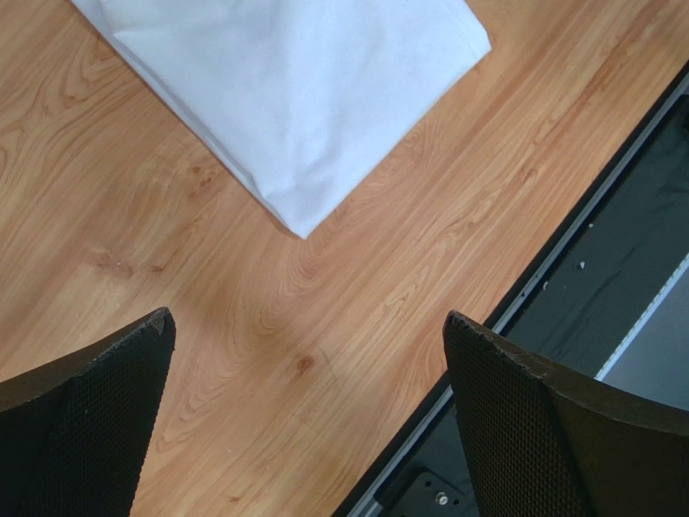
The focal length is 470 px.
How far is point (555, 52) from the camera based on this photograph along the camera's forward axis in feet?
1.356

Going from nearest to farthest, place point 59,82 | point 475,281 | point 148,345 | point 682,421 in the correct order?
1. point 682,421
2. point 148,345
3. point 59,82
4. point 475,281

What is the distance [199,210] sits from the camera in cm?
33.7

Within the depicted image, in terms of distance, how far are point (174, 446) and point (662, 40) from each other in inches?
22.02

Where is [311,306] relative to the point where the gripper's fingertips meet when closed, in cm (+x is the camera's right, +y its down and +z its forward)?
(-1.6, 1.9, 23.0)

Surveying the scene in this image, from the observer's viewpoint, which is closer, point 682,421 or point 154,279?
point 682,421

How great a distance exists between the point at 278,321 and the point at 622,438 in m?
0.320

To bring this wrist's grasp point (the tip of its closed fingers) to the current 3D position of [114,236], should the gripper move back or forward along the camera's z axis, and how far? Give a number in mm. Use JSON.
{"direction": "forward", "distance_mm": 172}

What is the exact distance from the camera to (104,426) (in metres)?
0.095

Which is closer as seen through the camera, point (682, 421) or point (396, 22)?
point (682, 421)

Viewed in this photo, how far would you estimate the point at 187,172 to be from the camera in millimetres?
330

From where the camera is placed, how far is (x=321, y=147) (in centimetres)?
35.8

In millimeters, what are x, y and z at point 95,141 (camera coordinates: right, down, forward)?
(-171, -80, 306)

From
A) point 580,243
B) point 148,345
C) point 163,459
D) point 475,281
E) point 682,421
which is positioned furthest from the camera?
point 580,243

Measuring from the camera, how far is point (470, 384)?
12.5 cm

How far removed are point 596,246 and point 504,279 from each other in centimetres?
10.3

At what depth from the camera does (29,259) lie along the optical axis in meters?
0.304

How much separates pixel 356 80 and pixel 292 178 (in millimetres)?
89

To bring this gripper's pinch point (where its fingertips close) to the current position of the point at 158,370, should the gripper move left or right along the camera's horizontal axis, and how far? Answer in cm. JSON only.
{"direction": "left", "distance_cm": 4.2}

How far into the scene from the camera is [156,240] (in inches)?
12.99

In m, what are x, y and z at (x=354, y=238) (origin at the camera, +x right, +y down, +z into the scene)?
(0.007, -0.016, 0.382)

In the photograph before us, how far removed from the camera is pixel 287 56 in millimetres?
338

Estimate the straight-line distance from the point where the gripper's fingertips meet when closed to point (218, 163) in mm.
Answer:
223

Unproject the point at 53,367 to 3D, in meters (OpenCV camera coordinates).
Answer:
(-0.061, 0.023, 0.092)

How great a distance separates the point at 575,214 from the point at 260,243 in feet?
0.974

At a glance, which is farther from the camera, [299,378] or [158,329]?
[299,378]

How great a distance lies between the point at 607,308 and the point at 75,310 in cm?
48.1
